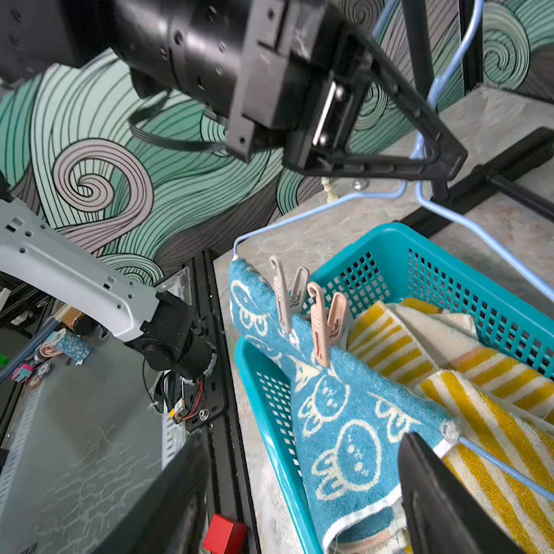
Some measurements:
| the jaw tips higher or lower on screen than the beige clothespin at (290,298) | Lower |
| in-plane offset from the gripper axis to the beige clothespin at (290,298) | Left: 0.8 cm, then down: 5.6 cm |
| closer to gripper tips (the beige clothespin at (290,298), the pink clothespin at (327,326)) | The pink clothespin |
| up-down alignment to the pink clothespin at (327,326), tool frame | Down: 5.7 cm |
